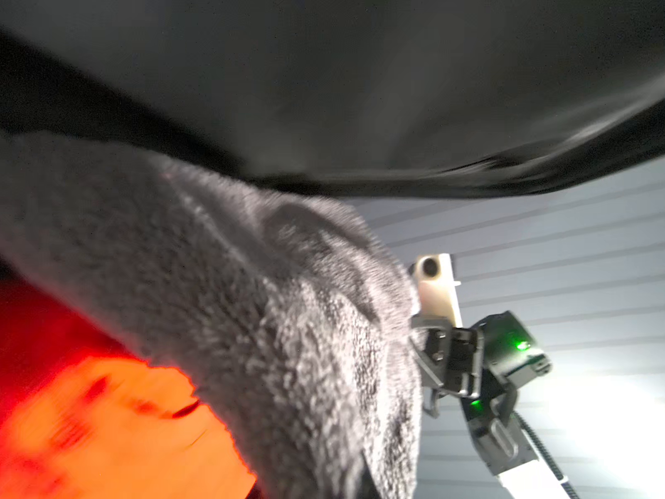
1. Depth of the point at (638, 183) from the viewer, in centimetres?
62.2
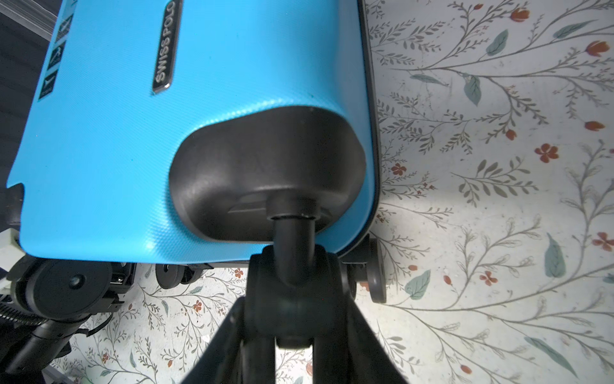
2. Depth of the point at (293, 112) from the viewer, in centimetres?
6.8
